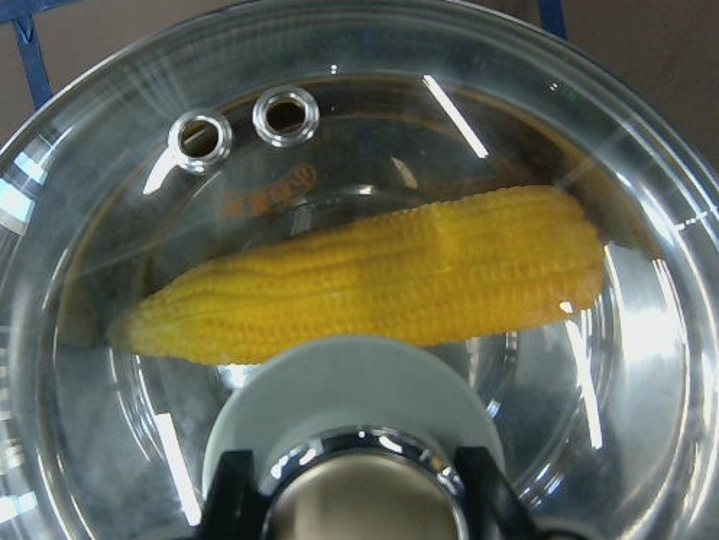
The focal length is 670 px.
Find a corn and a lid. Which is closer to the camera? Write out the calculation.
Corn: at (504, 259), depth ≈ 22.3 cm
Lid: at (291, 164), depth ≈ 25.9 cm
Depths: 22.3 < 25.9
Closer: corn
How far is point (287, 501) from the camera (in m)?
0.136
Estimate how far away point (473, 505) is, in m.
0.139
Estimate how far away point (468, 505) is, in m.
0.137
